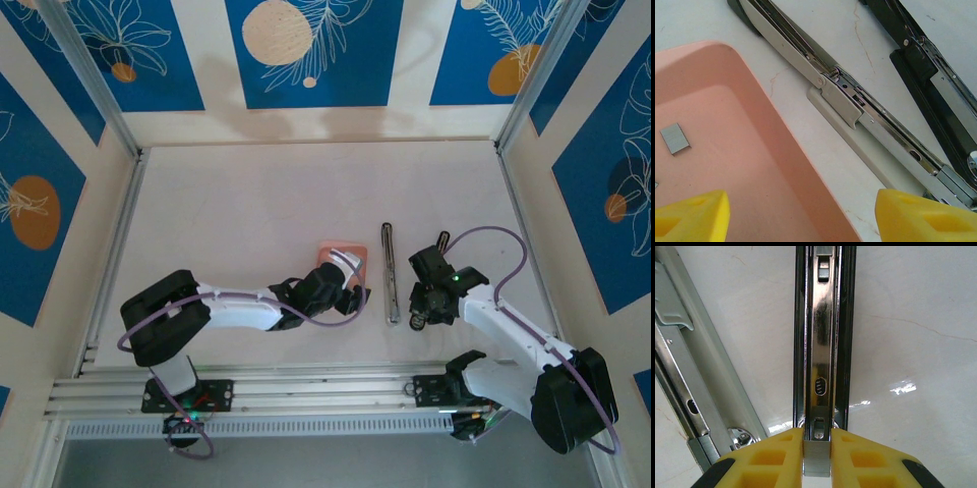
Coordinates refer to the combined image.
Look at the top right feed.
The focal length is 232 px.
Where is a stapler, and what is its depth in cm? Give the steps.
Pixel: (845, 97)
Edge pixels: (827, 119), (860, 84)
Size in the image = √((860 - 827)² + (119 - 84)²) = 48 px
True size ≈ 3.8 cm
Depth = focal length × true size / size in the image = 232 × 3.8 / 48 = 18.4 cm
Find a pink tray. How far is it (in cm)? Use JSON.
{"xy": [751, 92], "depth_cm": 15.9}
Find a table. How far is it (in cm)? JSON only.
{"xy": [664, 9], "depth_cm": 21.8}
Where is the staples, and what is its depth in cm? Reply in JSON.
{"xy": [674, 138], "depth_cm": 15.7}
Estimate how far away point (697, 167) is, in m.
0.156
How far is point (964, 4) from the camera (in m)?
0.322
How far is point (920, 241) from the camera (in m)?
0.061
